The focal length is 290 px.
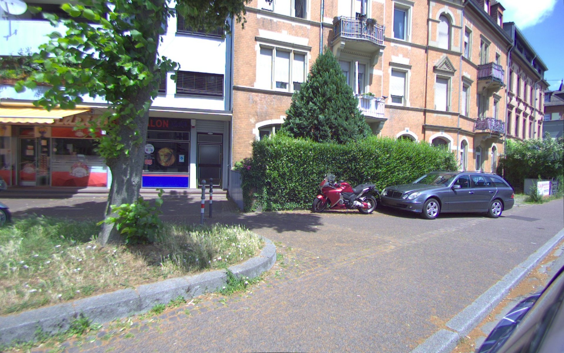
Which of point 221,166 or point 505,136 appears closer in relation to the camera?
point 221,166

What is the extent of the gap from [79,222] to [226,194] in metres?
7.93

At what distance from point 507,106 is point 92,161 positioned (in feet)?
94.5

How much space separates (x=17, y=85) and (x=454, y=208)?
1039cm

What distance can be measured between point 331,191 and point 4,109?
42.5ft

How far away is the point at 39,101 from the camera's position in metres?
3.32

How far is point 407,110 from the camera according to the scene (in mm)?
15952

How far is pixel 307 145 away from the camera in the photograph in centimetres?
921

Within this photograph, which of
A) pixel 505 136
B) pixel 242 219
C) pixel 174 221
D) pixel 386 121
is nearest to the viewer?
pixel 174 221

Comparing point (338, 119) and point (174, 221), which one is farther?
point (338, 119)

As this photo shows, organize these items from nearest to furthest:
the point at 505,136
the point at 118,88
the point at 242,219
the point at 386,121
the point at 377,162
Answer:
the point at 118,88, the point at 242,219, the point at 377,162, the point at 386,121, the point at 505,136

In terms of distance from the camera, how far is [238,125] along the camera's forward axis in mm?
12685

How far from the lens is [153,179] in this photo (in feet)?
43.2

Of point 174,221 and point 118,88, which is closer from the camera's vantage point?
point 118,88

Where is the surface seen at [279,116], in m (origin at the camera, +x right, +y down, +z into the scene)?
(0.07, -2.47, 13.32)

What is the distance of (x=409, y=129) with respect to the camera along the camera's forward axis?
52.9 feet

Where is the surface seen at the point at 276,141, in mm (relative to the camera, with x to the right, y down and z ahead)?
(-57, -930, 8994)

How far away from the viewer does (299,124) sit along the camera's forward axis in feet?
34.9

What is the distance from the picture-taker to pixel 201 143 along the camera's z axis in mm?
13804

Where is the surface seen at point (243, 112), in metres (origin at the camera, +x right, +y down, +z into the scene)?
(-1.50, -2.54, 12.77)

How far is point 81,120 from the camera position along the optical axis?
12.4 feet

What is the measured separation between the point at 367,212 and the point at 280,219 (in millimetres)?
3157

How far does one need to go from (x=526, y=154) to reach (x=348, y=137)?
1925 centimetres
